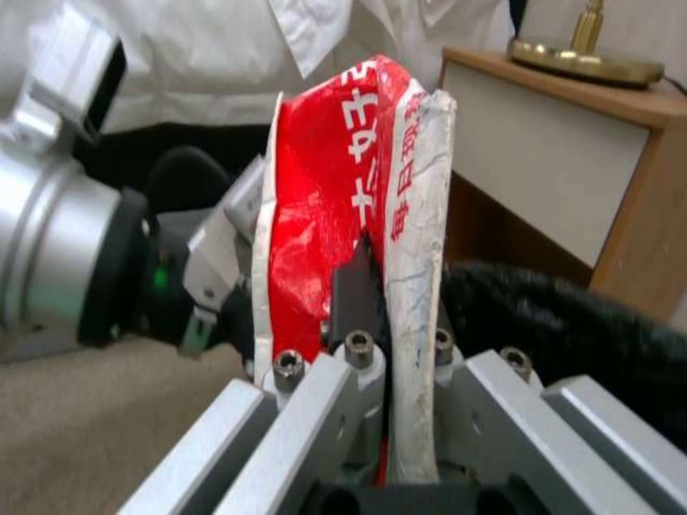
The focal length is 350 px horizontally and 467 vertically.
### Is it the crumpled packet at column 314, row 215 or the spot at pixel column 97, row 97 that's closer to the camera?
crumpled packet at column 314, row 215

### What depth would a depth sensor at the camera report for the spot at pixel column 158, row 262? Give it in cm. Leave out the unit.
18.4

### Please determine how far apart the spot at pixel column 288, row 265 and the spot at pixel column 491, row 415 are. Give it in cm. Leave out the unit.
8.6

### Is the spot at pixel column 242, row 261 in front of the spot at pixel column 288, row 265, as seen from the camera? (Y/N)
N.

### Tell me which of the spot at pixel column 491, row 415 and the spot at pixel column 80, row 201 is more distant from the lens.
spot at pixel column 80, row 201

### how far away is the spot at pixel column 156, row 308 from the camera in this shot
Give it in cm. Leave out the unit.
18.5

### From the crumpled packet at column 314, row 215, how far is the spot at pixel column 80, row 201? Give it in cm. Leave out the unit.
12.1

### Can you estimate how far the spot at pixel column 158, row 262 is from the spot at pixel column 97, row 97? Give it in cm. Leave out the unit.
7.1

